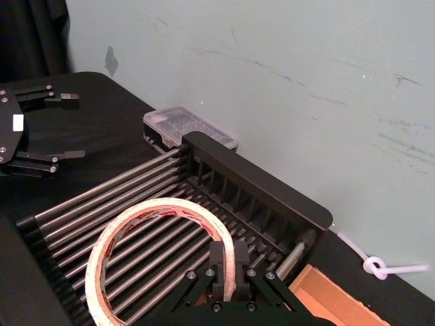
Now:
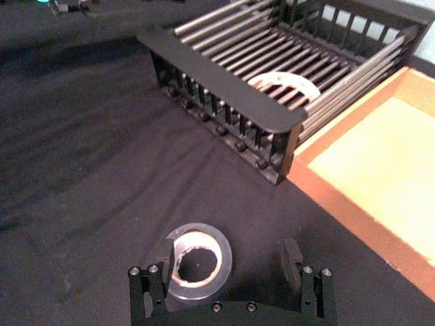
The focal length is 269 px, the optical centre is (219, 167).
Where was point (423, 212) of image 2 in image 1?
out of view
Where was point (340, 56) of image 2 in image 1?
[247, 229]
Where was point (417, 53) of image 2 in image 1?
hidden
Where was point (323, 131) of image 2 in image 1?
out of view
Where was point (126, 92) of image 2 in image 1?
out of view
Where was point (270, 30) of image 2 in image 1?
[177, 185]
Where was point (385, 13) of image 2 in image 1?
[285, 208]
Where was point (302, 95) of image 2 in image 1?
hidden
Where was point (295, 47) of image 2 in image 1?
hidden
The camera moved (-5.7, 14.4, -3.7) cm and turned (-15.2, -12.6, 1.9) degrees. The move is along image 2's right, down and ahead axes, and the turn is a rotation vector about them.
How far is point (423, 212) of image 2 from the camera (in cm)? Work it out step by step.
In image 1: out of view, so can't triangulate
Estimated depth ≈ 24.5 cm
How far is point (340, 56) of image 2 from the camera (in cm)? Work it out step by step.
In image 1: (247, 229)
Lens distortion: small
With the camera's turn undone = (247, 229) rotated by (15.2, 12.6, -1.9) degrees = (309, 156)
Shift in y = 156 - 56 = 100 px
Pixels from centre = 156 - 167 = -11 px
Depth = (focal length · move down - pixels from centre · move ahead) / shift = (269 · 14.4 - (-11) · (-3.7)) / 100 = (3873.6 - 40.7) / 100 = 3832.9 / 100 = 38.3 cm
